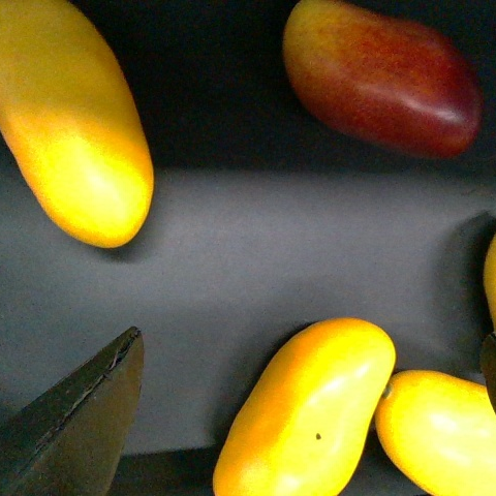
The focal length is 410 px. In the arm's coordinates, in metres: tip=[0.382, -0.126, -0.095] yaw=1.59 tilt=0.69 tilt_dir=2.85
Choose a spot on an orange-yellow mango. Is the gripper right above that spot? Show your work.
Orange-yellow mango: at (304, 424)
Where the gripper would land: (236, 322)
Offset right in the picture ≈ 0.025 m
Offset up in the picture ≈ -0.042 m
Picture right, in the arm's axes = (cos(yaw), sin(yaw)) = (cos(1.59), sin(1.59)) = (-0.019, 1.000)
Picture up, in the arm's axes = (-sin(yaw), cos(yaw)) = (-1.000, -0.019)
Move = offset right * picture right + offset up * picture up = 0.025 * (-0.019, 1.000) + (-0.042) * (-1.000, -0.019) = (0.042, 0.026) m
Target = tip + move = (0.382, -0.126) + (0.042, 0.026) = (0.424, -0.100) m
Distance to move = sqrt(0.042^2 + 0.026^2) = 0.049 m
Lined up (within 0.02 m)? 0.049 >= 0.02, so no
